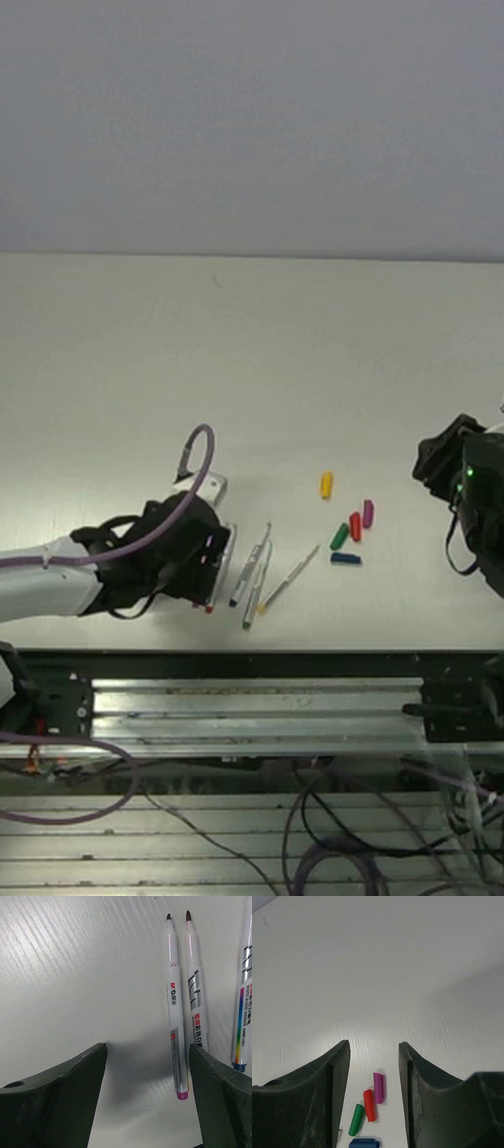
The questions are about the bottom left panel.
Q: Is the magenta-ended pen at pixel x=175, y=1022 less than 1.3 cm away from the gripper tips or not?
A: no
